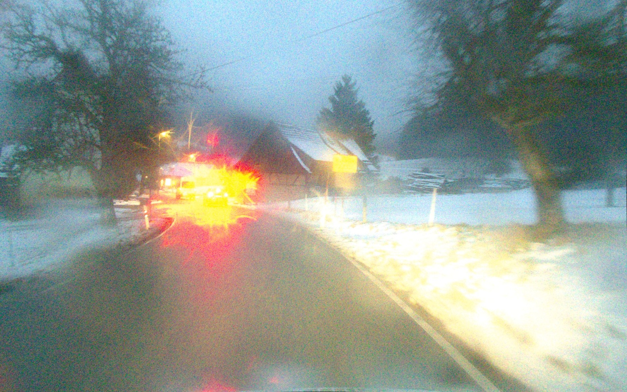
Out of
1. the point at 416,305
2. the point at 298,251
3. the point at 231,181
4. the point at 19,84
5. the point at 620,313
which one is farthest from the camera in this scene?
the point at 231,181

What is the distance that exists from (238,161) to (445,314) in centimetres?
4806

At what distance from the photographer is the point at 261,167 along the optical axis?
53.7 m

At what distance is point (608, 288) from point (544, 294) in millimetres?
669

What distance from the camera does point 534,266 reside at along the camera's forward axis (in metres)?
7.37

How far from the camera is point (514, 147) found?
920 centimetres

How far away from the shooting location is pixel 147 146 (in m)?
26.3

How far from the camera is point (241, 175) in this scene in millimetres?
53612

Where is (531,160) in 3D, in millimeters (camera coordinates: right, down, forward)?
(3683, -537, 9122)

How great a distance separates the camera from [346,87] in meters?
20.0

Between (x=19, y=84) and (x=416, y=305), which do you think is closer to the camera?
(x=416, y=305)

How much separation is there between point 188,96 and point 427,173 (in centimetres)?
4684

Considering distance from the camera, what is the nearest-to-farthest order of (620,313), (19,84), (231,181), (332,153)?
1. (620,313)
2. (332,153)
3. (19,84)
4. (231,181)

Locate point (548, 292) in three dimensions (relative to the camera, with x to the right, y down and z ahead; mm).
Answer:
(2694, 1108, 6176)

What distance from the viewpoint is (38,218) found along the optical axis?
108 feet

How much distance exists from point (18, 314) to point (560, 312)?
6.73m

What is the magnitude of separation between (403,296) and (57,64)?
2274 centimetres

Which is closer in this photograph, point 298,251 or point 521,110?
point 521,110

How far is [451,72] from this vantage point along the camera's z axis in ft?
33.5

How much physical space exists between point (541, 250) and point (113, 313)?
642cm

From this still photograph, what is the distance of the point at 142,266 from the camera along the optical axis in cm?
1111

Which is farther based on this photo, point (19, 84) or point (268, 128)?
point (268, 128)

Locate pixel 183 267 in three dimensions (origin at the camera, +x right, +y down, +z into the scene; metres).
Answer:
(-2.79, 1.46, 10.90)
